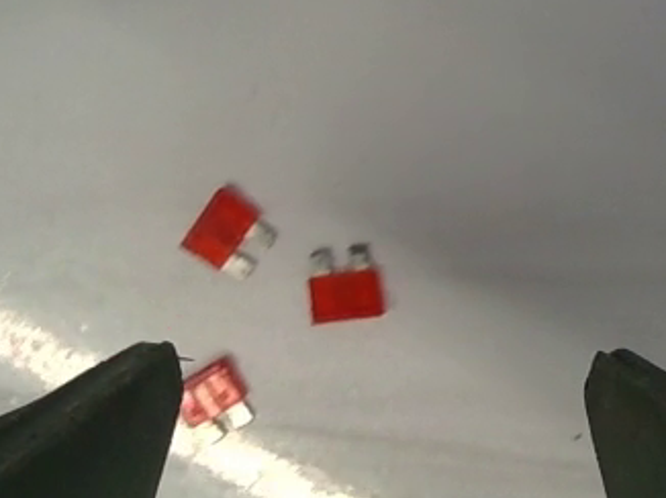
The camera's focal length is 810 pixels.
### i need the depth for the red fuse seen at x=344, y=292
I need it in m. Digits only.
0.207

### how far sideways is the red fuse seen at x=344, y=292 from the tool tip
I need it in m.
0.008 left

